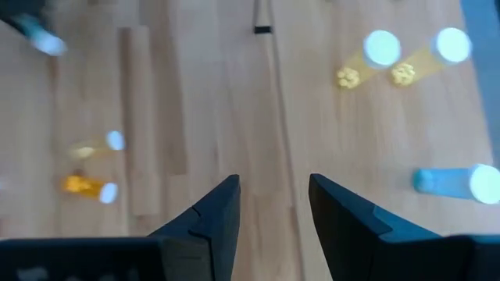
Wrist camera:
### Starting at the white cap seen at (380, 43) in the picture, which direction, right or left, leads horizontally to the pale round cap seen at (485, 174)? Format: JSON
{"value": "right"}

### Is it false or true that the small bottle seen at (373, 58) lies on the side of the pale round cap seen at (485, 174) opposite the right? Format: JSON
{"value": "true"}

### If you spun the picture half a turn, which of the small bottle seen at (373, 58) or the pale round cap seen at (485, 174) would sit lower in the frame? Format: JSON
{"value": "the small bottle"}

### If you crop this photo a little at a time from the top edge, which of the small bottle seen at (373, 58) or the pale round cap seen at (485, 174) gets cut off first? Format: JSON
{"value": "the small bottle"}

